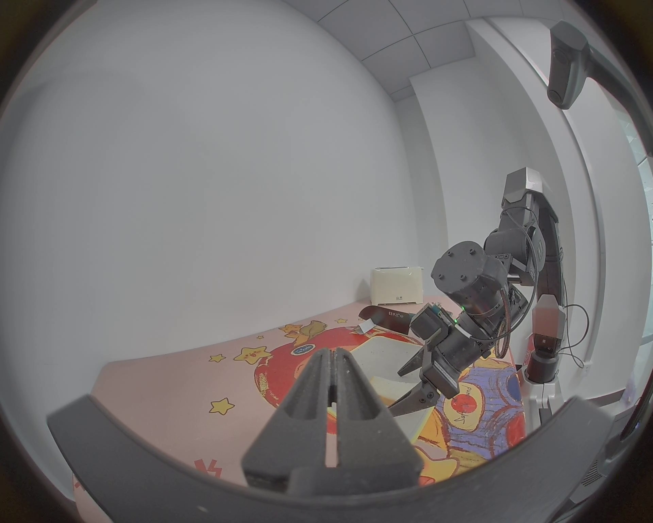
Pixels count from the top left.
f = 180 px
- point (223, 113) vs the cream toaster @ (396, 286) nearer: point (223, 113)
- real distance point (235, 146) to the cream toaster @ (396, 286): 0.791 meters
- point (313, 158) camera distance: 0.676 meters
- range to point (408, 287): 0.717 meters
